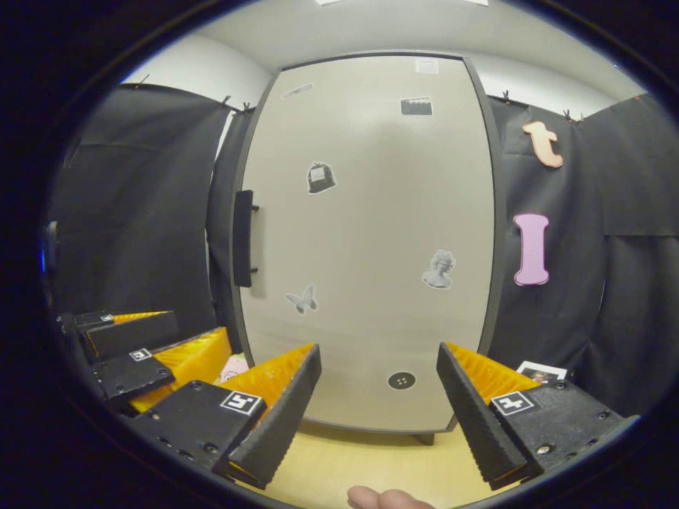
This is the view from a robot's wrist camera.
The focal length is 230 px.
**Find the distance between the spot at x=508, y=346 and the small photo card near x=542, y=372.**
28.0 centimetres

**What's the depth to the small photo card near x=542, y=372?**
54.7 centimetres

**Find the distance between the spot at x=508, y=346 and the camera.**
64.9 centimetres

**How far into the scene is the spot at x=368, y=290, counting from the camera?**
28.0 centimetres

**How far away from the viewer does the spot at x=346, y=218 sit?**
28.2 centimetres

